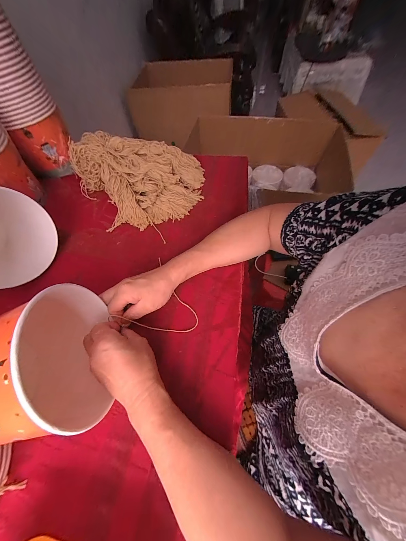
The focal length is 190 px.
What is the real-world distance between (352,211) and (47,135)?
667 mm

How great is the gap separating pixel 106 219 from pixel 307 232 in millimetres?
432

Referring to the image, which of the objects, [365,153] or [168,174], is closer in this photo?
[168,174]

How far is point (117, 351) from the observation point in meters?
0.234

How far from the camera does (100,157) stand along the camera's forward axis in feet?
1.462

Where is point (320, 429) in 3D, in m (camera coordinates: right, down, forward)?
(0.123, 0.166, 0.199)

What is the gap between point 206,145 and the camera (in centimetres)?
114.8

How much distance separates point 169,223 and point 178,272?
0.567 feet

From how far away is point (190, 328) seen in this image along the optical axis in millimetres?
318

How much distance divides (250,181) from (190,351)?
978 mm

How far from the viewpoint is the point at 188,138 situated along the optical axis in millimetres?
1118

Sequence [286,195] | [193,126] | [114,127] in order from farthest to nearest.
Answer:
1. [114,127]
2. [193,126]
3. [286,195]

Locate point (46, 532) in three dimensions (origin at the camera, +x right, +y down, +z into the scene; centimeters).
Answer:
(-17.5, 29.3, 21.3)

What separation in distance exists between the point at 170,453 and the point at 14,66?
2.315 feet

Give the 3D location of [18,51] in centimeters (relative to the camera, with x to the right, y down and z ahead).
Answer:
(-35.9, -42.6, 37.0)

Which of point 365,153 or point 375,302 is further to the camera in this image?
point 365,153

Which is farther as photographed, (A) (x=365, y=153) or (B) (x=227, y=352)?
(A) (x=365, y=153)

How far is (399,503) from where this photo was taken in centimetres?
12.7

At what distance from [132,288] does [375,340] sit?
290 millimetres

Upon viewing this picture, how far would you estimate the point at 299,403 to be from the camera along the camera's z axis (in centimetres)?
23.1

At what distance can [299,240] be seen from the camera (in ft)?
0.958

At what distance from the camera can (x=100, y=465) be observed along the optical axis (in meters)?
0.243

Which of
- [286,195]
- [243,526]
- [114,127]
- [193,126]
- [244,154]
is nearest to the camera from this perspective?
[243,526]
